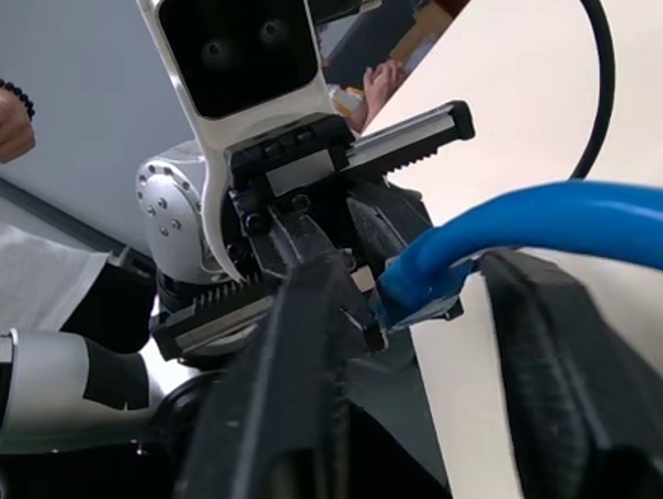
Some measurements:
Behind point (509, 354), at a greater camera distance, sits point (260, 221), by 91 millimetres.
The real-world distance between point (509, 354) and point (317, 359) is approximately 28 millimetres.
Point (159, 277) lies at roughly 321 millimetres from the camera.
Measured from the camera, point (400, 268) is 99 millimetres away.
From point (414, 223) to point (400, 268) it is 50 millimetres.
